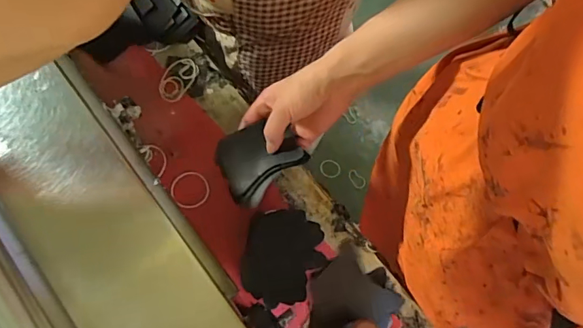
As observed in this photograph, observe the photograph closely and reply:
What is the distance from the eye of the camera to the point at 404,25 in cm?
41.2

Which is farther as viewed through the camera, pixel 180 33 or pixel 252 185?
pixel 180 33

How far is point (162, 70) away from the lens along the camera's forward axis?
599 mm

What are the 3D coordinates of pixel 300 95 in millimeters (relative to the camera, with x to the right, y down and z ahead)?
(9, -67, 444)

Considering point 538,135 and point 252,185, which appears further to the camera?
point 252,185

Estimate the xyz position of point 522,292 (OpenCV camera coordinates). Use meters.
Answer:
(0.190, 0.106, 0.371)

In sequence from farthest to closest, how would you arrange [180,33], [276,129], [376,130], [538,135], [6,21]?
[376,130]
[180,33]
[276,129]
[538,135]
[6,21]

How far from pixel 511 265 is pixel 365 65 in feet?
0.715

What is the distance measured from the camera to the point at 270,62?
59.2 cm

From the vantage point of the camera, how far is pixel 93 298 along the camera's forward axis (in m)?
0.352

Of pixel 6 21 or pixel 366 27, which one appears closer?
pixel 6 21

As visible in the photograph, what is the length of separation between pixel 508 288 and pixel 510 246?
42mm

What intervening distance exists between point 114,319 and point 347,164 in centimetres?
102.3

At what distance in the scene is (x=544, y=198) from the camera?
251 millimetres

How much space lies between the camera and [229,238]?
1.802 feet

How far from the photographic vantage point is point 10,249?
1.124ft

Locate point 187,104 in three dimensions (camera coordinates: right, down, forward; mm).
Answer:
(-136, -78, 590)

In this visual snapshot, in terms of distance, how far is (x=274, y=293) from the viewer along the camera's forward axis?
1.705ft

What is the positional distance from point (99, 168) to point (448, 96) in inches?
13.19

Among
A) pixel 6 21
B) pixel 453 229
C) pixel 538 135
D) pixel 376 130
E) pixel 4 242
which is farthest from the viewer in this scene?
pixel 376 130

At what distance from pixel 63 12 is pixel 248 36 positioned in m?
0.360

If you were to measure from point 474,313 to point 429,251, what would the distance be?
0.076m

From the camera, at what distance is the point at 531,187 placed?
0.855 ft
